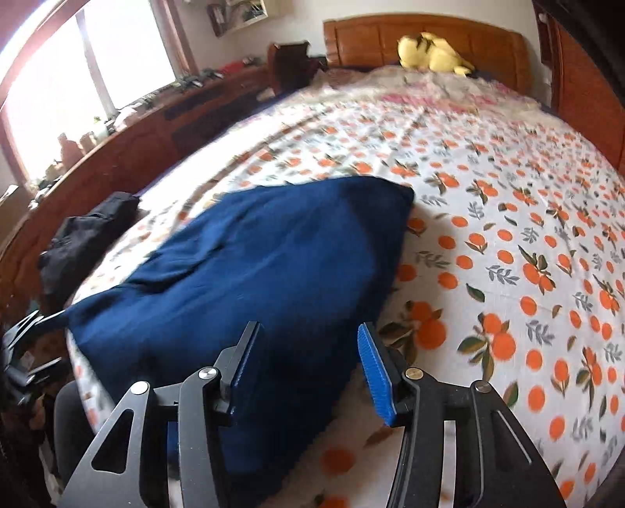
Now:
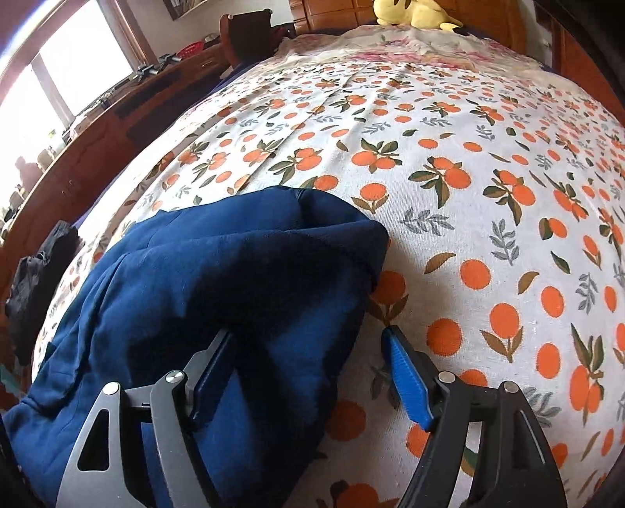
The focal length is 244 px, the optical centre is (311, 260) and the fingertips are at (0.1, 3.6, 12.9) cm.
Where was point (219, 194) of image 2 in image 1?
[306, 180]
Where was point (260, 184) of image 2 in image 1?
[337, 176]
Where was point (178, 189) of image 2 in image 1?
[264, 175]
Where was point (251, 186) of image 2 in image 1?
[330, 177]
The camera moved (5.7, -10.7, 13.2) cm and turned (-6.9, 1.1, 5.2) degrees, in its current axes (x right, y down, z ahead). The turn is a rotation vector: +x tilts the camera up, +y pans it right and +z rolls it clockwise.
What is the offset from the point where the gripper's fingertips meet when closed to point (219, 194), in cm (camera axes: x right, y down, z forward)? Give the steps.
Same point in image 1: (306, 180)
Lens distortion: too large to triangulate
Estimated depth ≈ 22.1 cm
Right of the camera ≈ -9.0 cm
Down from the camera ≈ -6.4 cm
Offset = (right, down, depth) - fingertips = (-9.0, -6.4, 22.1) - (0.1, 3.6, 12.9) = (-9.1, -10.0, 9.2) cm
Between the fingers? no
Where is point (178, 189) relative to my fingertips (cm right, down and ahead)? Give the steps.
Same point in image 1: (264, 175)
Lens distortion: too large to triangulate
Estimated depth ≈ 25.8 cm
Right of the camera ≈ -16.2 cm
Down from the camera ≈ -8.6 cm
Offset = (right, down, depth) - fingertips = (-16.2, -8.6, 25.8) - (0.1, 3.6, 12.9) = (-16.3, -12.2, 12.9) cm
Between the fingers? no
